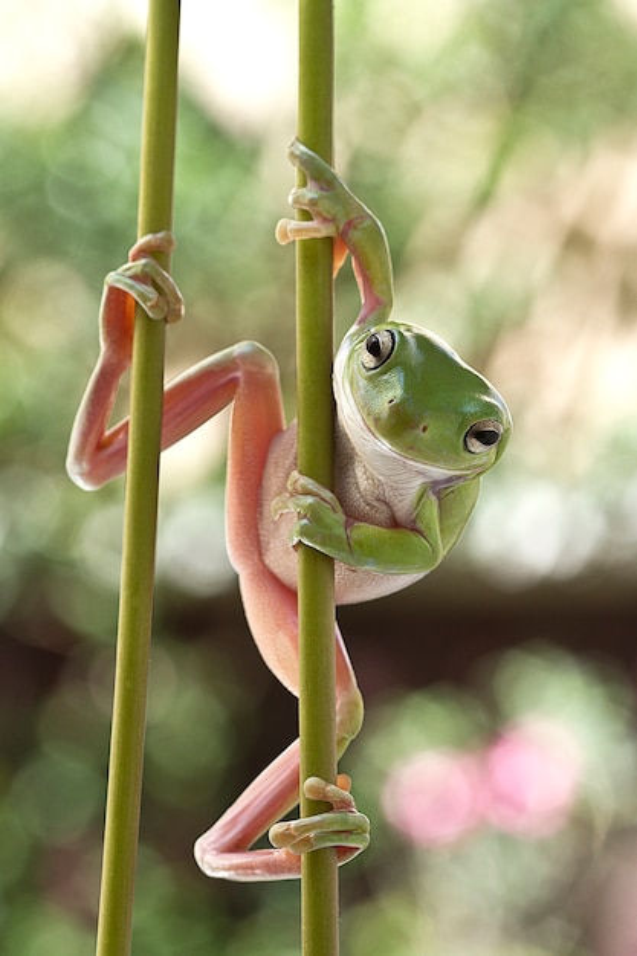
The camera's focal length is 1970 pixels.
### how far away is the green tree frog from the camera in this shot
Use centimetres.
About 26.7 cm.

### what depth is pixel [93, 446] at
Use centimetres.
About 29.7 cm from the camera.

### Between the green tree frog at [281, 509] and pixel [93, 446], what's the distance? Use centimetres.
About 4.2 cm.

